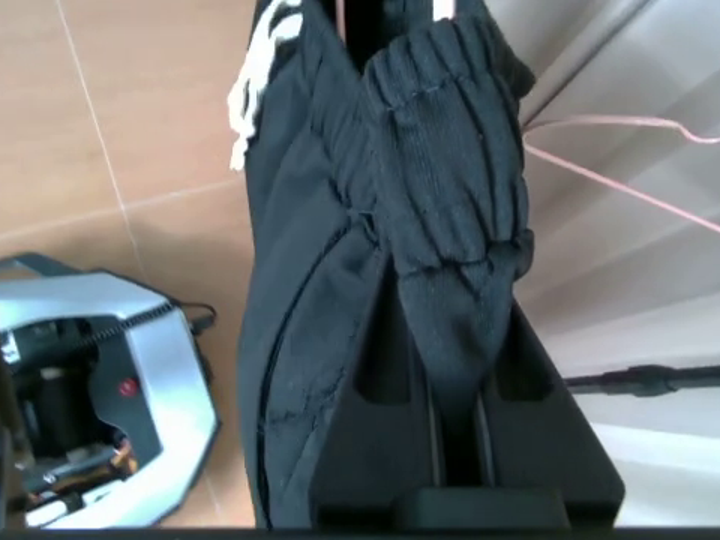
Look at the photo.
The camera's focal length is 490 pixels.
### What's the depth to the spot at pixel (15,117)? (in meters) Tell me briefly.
1.222 metres, roughly.

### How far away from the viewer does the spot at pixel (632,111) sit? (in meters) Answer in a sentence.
The camera is 0.710 metres from the spot at pixel (632,111).

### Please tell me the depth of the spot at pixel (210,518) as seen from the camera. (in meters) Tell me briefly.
Approximately 1.115 metres.

